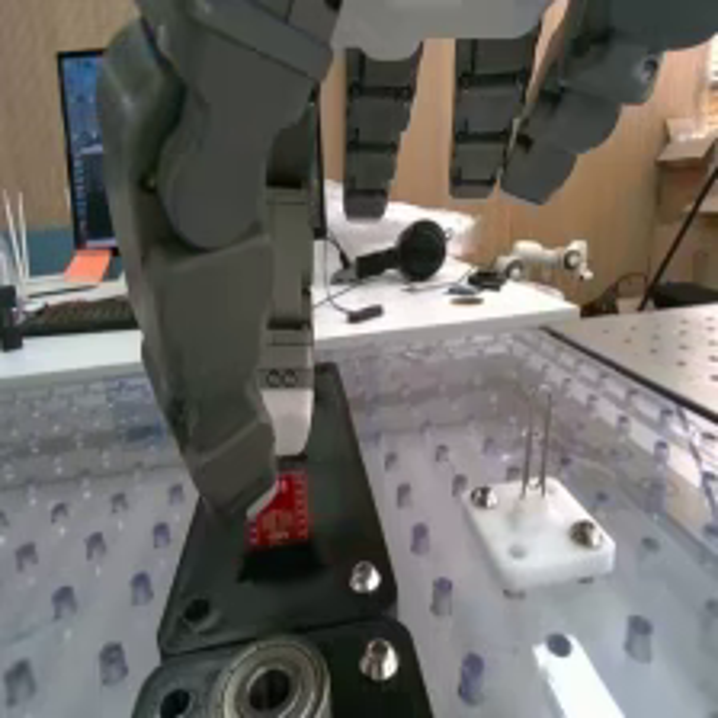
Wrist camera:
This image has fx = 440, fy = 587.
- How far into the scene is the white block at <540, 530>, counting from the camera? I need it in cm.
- 15 centimetres.
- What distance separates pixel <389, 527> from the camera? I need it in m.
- 0.17 metres.
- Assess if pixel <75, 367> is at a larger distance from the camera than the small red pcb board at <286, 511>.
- Yep.
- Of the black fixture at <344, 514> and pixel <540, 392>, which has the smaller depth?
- The black fixture at <344, 514>.
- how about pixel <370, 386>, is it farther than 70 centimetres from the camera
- Nope.
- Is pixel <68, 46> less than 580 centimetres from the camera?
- Yep.
